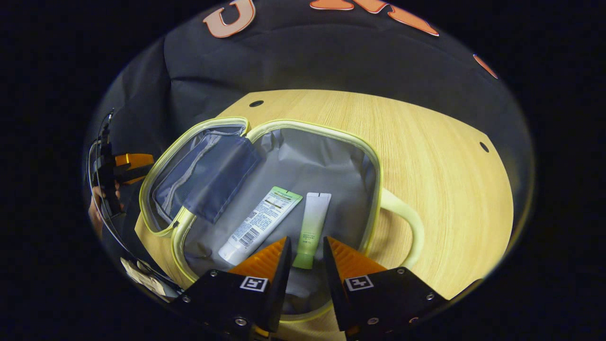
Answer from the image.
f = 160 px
Prompt: how far between the surface at [278, 250] and the green tube seen at [310, 227]
Response: My estimate is 78mm.

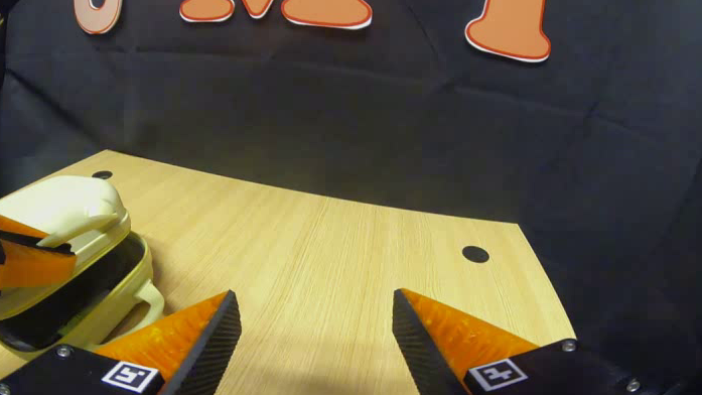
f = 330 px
Prompt: how far between the surface at [366, 219] and the wooden table seen at [319, 260]
Response: My estimate is 165mm.

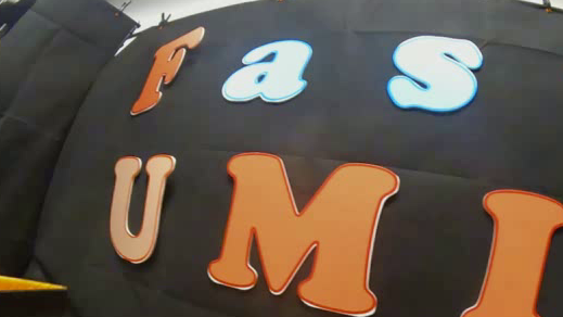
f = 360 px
Prompt: how far between the surface at [558, 222] and the surface at [148, 136]
Response: My estimate is 1028mm.

